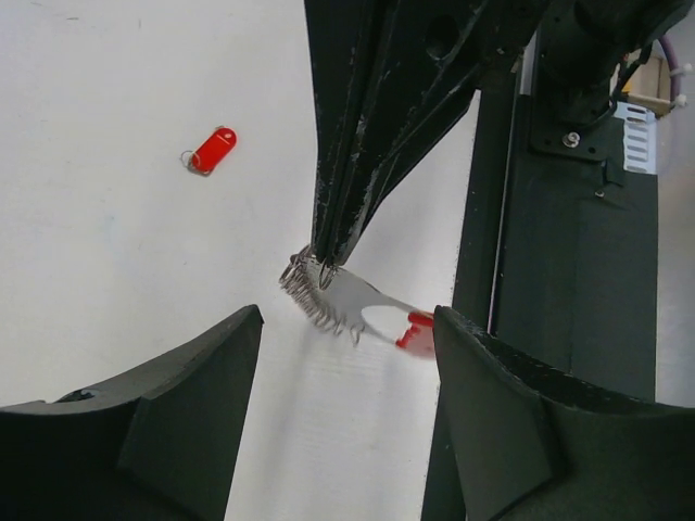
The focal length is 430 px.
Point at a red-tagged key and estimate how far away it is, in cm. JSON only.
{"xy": [206, 157], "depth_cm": 37.6}
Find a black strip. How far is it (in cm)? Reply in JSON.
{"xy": [442, 505], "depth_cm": 31.2}
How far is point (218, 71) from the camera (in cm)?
40.8
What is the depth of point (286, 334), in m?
0.343
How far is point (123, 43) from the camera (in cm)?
41.5
